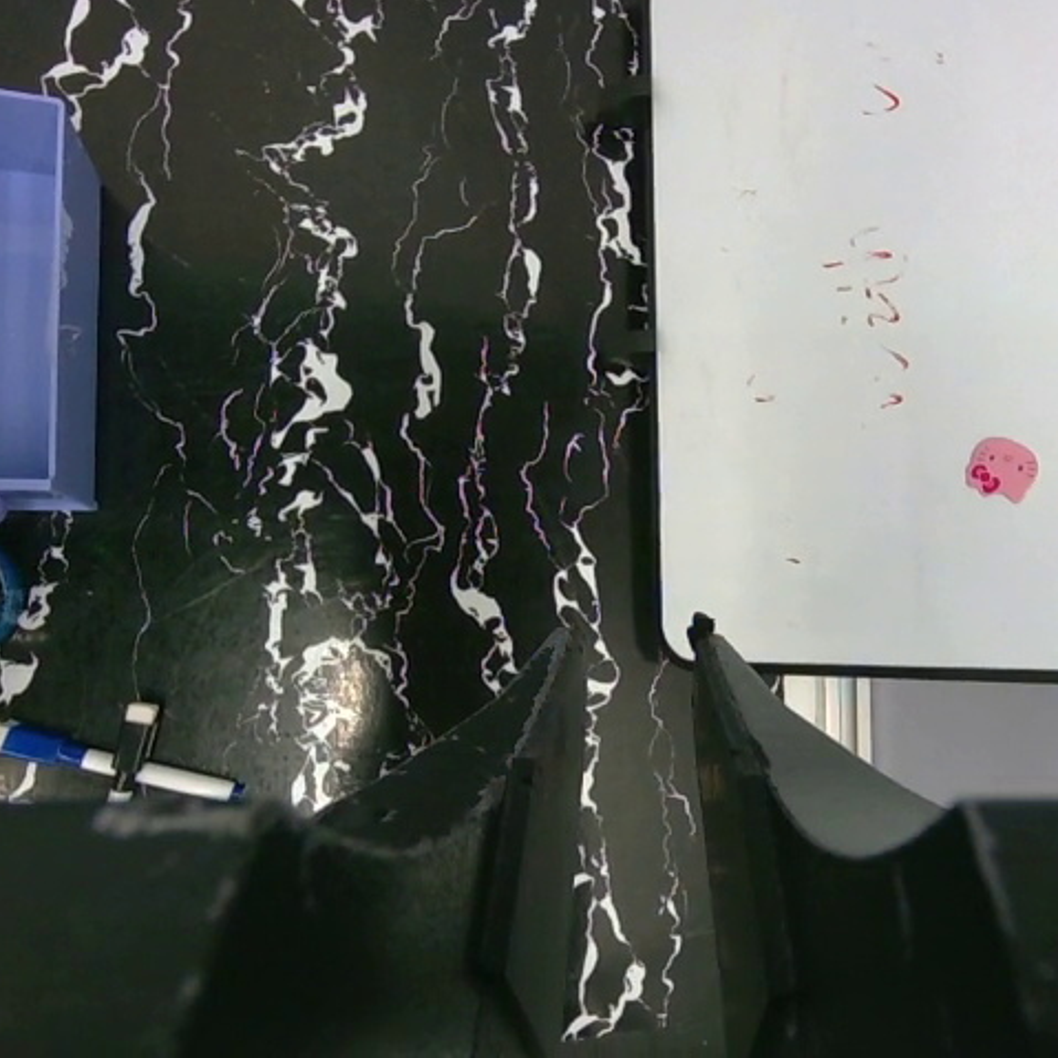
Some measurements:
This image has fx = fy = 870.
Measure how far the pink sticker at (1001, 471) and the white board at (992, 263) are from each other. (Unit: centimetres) 9.0
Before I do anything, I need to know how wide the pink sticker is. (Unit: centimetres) 2.8
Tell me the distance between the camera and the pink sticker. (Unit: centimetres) 36.4
